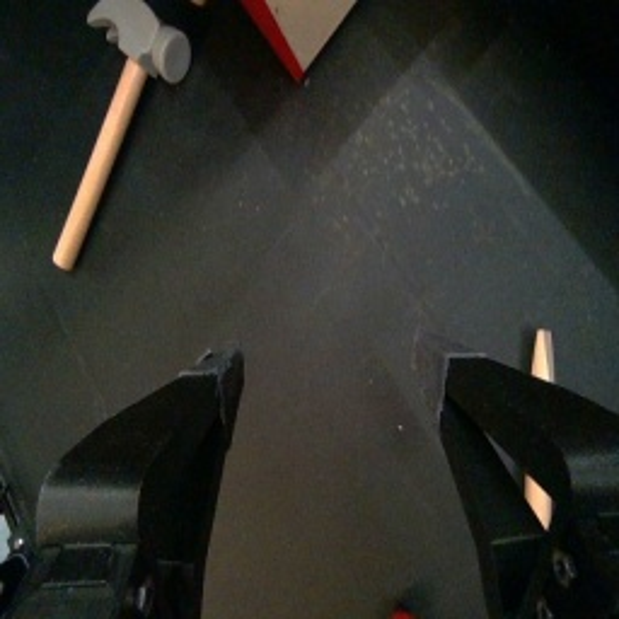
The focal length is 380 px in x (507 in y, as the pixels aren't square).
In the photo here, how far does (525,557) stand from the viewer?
0.100m

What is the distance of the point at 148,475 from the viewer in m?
0.074

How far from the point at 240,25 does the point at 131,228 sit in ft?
0.441

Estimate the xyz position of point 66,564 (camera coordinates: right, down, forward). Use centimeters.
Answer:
(-4.5, 3.5, 6.9)

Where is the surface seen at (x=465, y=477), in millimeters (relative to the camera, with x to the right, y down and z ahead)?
(46, 38, 112)

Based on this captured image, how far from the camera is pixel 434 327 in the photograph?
0.216 m

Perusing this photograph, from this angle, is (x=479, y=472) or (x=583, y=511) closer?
(x=583, y=511)

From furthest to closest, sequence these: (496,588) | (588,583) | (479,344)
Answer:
(479,344) → (496,588) → (588,583)

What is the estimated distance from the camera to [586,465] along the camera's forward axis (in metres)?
0.072

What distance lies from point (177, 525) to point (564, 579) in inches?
3.64

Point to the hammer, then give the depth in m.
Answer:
(114,122), 0.271 m

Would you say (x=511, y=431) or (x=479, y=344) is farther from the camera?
(x=479, y=344)

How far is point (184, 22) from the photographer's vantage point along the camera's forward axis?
274mm

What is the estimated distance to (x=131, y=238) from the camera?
279 mm

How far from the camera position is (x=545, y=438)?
77 millimetres

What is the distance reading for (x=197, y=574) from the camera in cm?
10.1

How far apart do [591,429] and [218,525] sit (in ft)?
0.744

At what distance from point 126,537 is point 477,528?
0.091 meters
